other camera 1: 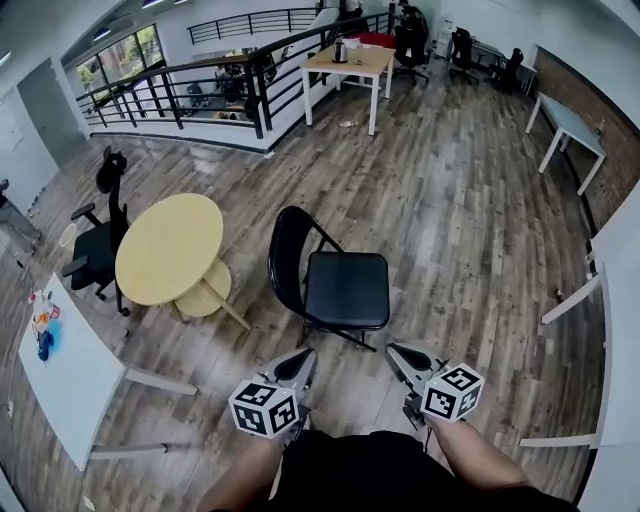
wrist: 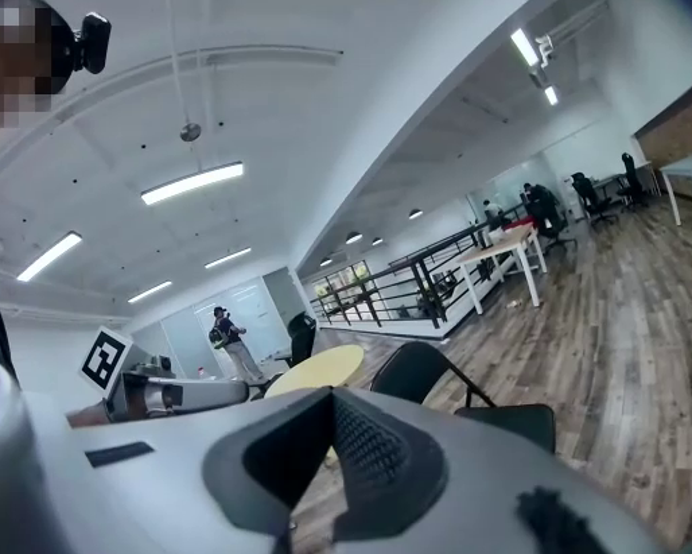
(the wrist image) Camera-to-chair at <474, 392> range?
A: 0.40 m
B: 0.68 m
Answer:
B
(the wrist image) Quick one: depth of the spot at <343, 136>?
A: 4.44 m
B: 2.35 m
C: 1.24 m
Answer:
B
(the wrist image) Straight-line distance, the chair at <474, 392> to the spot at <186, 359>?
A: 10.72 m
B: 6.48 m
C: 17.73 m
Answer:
B
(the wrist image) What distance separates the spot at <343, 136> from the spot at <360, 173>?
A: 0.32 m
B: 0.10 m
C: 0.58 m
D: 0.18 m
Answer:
C
